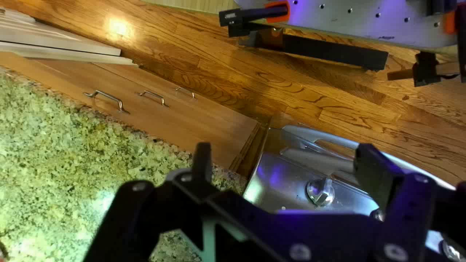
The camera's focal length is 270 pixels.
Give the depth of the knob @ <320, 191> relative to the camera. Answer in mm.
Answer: 476 millimetres
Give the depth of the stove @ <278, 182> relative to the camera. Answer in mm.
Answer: 497 millimetres
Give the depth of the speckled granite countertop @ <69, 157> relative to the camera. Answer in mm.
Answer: 556 millimetres
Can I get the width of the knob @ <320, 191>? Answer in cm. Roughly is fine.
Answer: 5 centimetres
